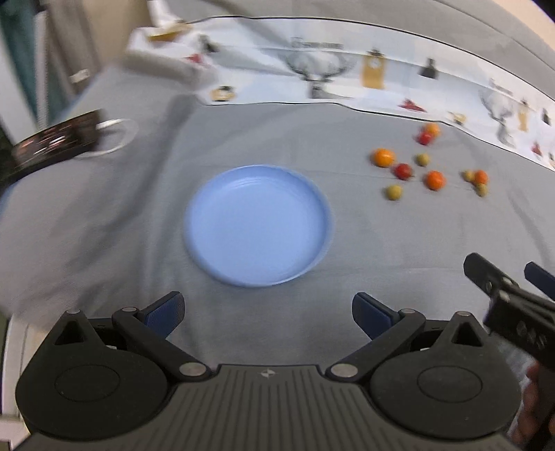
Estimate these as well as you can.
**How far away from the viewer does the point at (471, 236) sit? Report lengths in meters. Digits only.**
0.348

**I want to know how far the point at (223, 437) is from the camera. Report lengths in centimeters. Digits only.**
3.8

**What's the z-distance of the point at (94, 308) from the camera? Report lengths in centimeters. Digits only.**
22.1

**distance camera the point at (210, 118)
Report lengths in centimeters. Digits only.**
48.8

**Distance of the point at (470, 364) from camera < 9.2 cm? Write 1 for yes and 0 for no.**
1

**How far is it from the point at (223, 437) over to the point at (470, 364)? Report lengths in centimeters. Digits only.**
6.8

